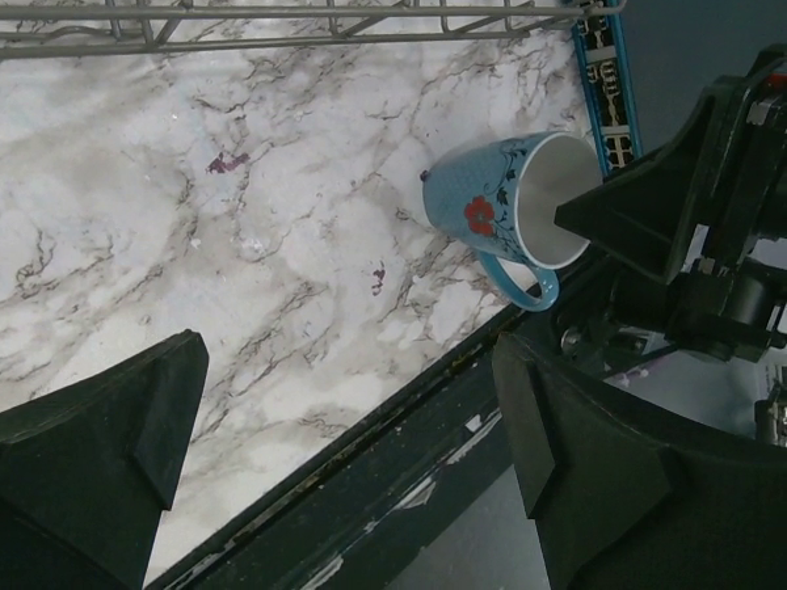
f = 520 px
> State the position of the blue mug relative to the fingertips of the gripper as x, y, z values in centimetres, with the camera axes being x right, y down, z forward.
8.0, -7.0, 15.9
